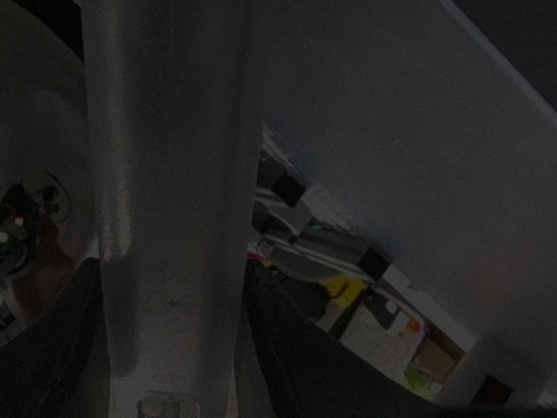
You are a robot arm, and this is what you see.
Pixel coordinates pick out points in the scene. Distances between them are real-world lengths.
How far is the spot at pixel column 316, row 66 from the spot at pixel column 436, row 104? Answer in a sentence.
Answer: The direct distance between the spot at pixel column 316, row 66 and the spot at pixel column 436, row 104 works out to 0.08 meters.
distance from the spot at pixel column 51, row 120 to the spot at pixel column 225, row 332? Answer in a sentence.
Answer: Going straight from the spot at pixel column 51, row 120 to the spot at pixel column 225, row 332 covers 0.87 meters.
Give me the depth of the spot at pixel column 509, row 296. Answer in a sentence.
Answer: In camera coordinates, the spot at pixel column 509, row 296 has a depth of 0.57 meters.
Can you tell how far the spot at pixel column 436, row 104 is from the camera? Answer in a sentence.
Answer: The distance between the lens and the spot at pixel column 436, row 104 is 0.37 meters.
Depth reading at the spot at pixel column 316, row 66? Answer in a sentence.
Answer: The spot at pixel column 316, row 66 lies at roughly 0.42 meters from the camera.
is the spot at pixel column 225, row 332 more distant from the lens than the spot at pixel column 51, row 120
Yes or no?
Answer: no
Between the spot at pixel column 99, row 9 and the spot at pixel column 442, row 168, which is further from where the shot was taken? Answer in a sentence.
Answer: From the camera's viewpoint, the farther of the spot at pixel column 442, row 168 and the spot at pixel column 99, row 9 is the spot at pixel column 442, row 168.
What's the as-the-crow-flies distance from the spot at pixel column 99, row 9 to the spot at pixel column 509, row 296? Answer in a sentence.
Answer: A string stretched from the spot at pixel column 99, row 9 to the spot at pixel column 509, row 296 would measure 0.53 meters.
